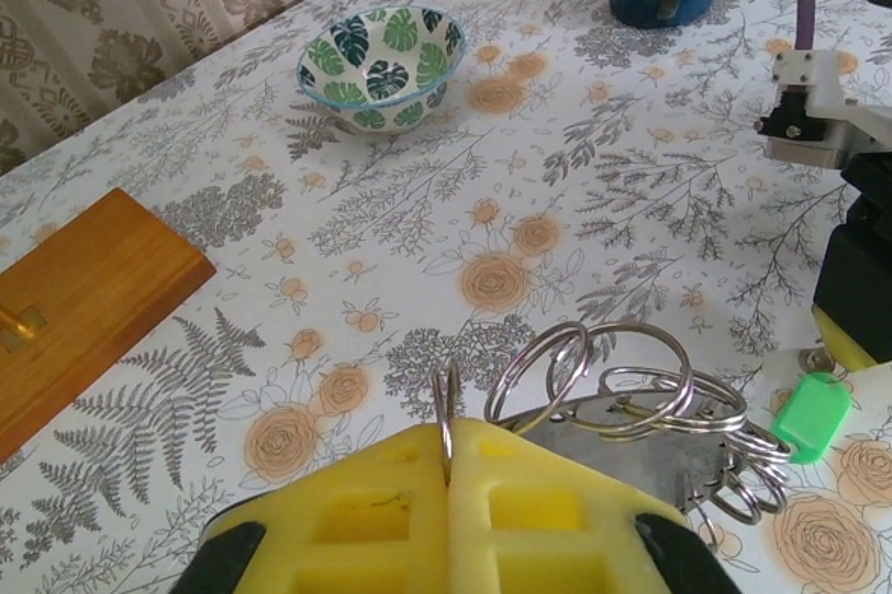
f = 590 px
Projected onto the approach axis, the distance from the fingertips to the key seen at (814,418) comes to 13.6 centimetres.
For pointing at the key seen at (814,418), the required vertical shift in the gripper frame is down.
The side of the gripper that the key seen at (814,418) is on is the right.
